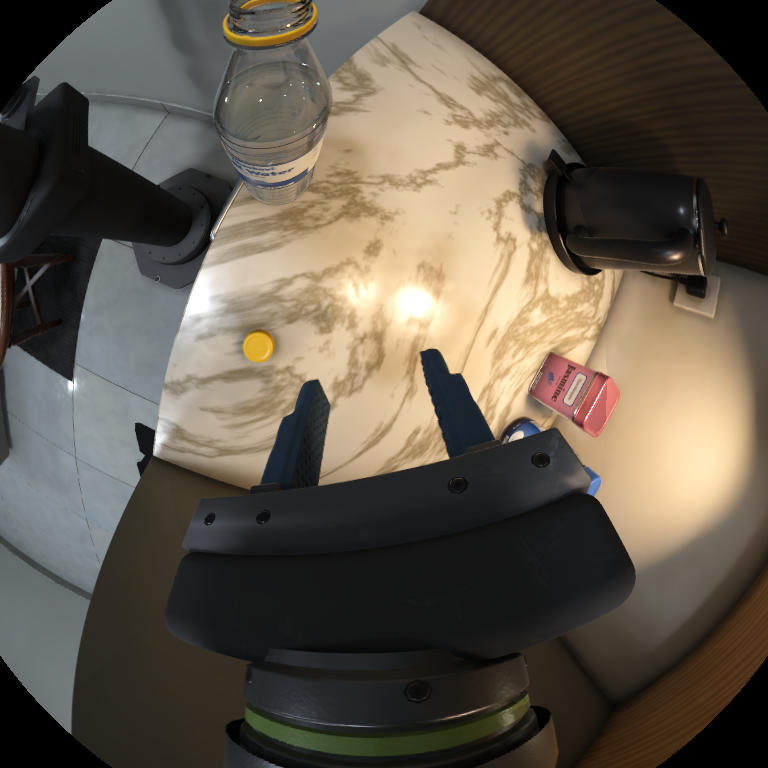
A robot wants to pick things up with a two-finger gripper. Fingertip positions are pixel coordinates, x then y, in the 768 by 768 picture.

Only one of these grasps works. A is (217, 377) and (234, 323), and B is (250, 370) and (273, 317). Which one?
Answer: B

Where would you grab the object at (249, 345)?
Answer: [[236, 333], [282, 354]]

